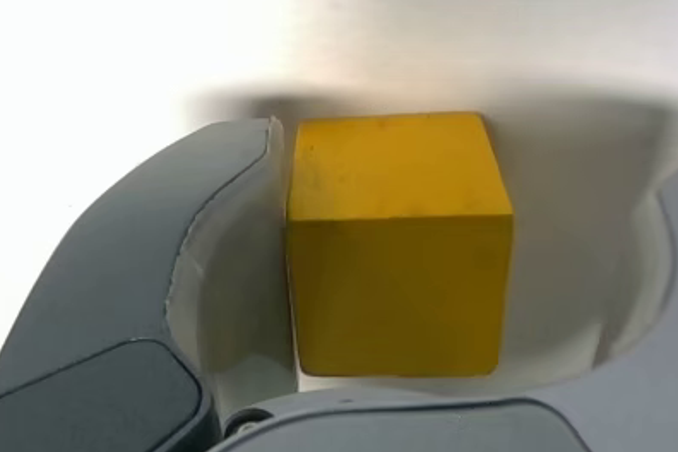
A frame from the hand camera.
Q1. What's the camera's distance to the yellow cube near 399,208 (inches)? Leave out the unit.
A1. 4.5

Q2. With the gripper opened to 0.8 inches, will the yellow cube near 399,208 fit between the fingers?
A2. No

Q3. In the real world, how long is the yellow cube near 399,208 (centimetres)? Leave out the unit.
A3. 5.4

